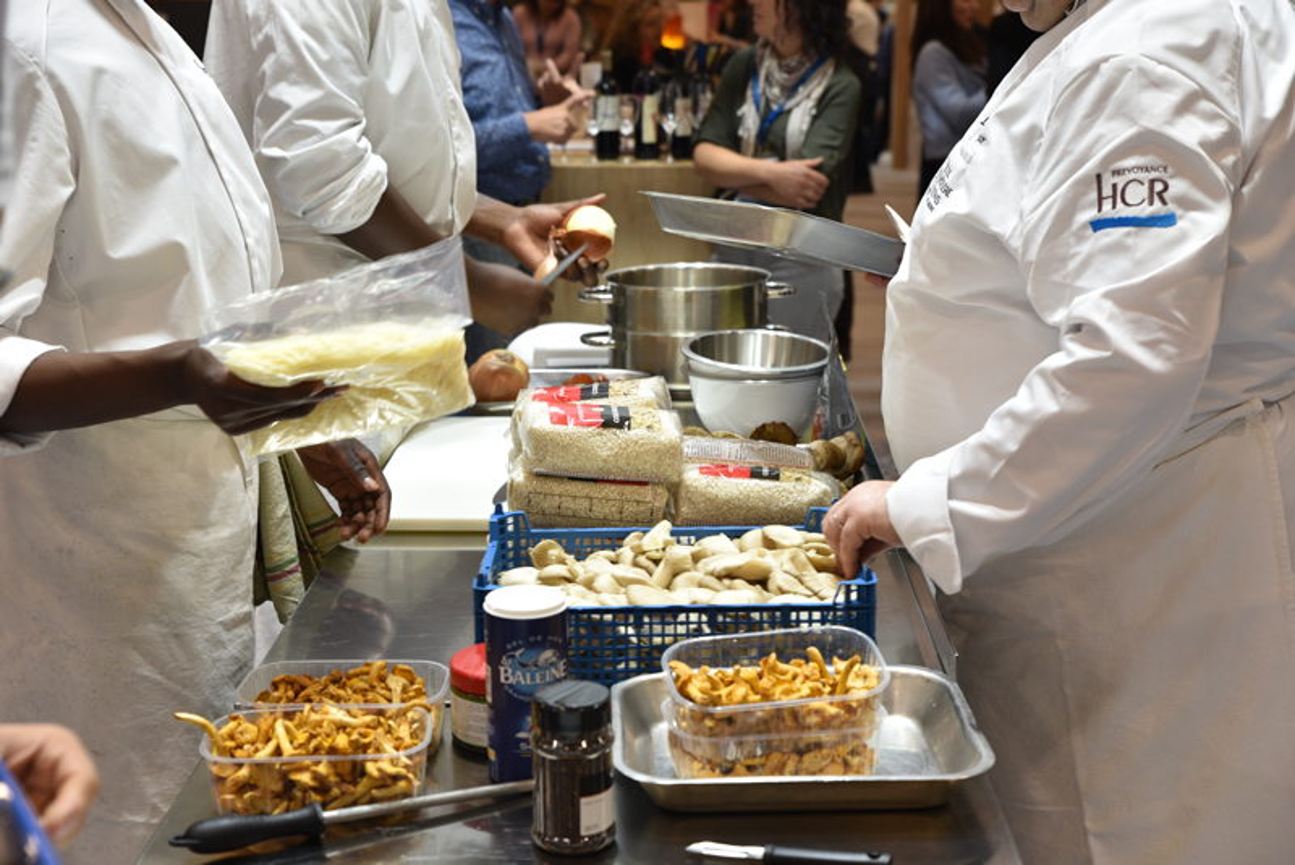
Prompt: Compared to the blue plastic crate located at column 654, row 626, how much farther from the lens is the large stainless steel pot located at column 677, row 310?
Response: By about 91 centimetres.

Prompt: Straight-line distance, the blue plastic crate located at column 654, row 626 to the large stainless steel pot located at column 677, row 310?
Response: ~98 centimetres

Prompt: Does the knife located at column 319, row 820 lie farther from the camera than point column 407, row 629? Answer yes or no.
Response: No.

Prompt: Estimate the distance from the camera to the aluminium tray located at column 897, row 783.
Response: The depth is 141 centimetres.

